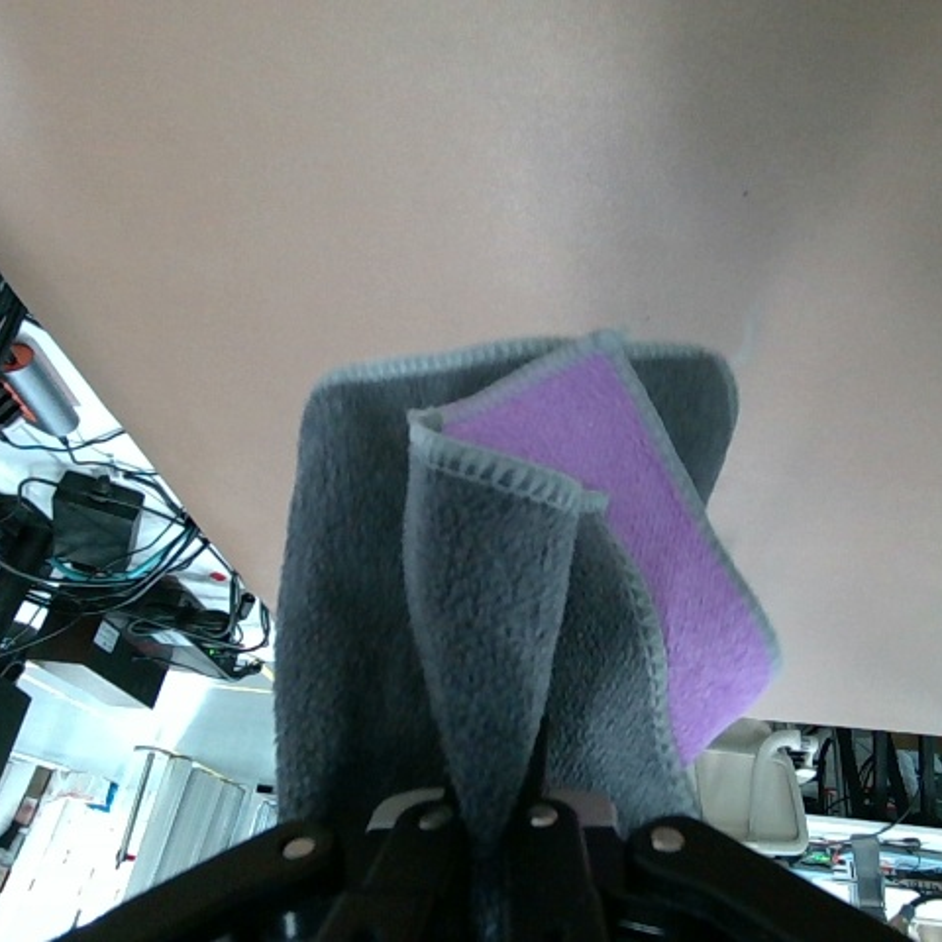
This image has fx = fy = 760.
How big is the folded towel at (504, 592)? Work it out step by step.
Physical span ~ 10.2 cm
Edge pixels: (278, 608), (739, 577)
Span in pixels = sqrt((739 - 278)**2 + (608 - 577)**2) = 462 px
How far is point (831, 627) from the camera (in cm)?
86.0
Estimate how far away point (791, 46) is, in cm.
34.9
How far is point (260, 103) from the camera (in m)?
0.399
